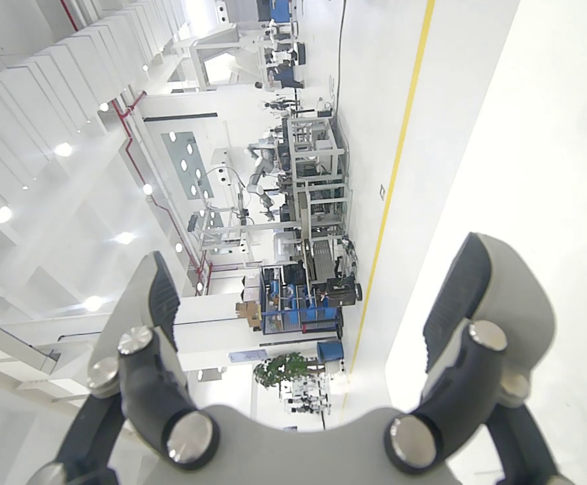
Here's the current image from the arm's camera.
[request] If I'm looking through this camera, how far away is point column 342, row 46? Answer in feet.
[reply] 12.1
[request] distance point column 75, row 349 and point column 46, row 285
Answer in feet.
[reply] 4.5
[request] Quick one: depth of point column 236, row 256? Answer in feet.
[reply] 26.9
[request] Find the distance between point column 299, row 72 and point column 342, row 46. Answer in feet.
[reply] 13.4
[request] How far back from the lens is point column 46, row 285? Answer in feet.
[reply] 16.3
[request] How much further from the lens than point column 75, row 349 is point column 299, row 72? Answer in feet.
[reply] 9.6
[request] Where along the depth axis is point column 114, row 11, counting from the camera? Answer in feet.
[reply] 18.3
